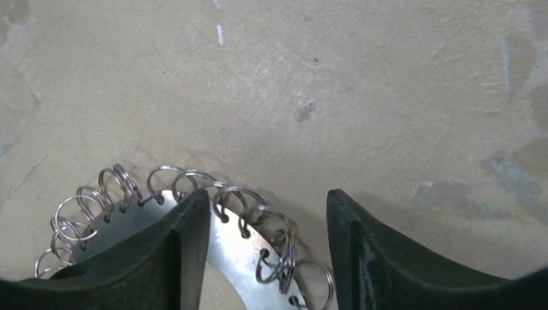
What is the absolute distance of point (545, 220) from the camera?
13.7 centimetres

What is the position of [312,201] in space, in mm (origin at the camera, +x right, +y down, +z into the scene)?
(16, 19, 165)

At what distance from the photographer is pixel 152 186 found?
193 mm

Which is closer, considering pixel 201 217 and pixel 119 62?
pixel 201 217

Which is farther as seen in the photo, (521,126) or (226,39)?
(226,39)

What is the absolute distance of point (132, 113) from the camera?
196 mm

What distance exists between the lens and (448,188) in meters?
0.15

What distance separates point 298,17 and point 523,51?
0.08 metres

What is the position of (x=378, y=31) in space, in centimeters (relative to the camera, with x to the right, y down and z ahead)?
(4.0, -4.7, 15.4)

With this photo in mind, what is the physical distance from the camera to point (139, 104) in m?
0.19

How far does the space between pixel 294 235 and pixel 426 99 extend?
0.07 m

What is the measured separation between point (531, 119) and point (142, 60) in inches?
6.49

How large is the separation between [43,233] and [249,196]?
0.13 m

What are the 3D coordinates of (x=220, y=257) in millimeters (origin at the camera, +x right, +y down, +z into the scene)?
(-24, 46, 181)

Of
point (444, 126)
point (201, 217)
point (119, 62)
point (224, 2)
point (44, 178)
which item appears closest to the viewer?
point (201, 217)

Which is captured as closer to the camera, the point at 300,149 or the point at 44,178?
the point at 300,149

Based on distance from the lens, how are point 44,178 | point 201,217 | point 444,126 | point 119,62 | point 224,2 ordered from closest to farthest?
point 201,217 → point 444,126 → point 224,2 → point 119,62 → point 44,178

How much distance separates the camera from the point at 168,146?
0.19 m

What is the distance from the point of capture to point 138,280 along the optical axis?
69 millimetres

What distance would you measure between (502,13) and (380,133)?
59 millimetres

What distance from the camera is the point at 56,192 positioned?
0.21m

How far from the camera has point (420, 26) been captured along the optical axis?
0.15 meters

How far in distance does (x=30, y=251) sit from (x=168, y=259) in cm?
18.2
